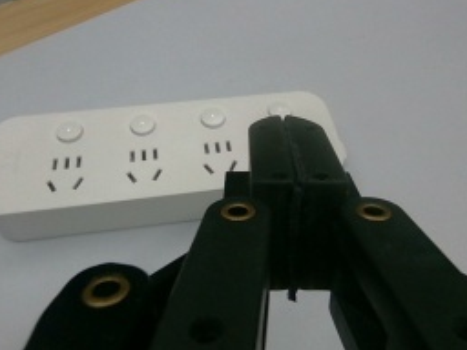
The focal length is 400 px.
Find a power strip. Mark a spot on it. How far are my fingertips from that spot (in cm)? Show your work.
Where the fingertips would meet: at (289, 174), depth ≈ 11.2 cm
Power strip: at (115, 168), depth ≈ 22.1 cm
Ahead = object depth - fingertip depth = 22.1 - 11.2 = 10.9 cm
Right of the fingertips ≈ -8.7 cm
Down from the fingertips ≈ -0.2 cm
Distance = √(ahead² + right² + down²) = √(10.9² + (-8.7)² + (-0.2)²) = 13.9 cm
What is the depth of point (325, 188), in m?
0.083
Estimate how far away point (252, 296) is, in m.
0.057
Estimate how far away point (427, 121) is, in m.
0.297
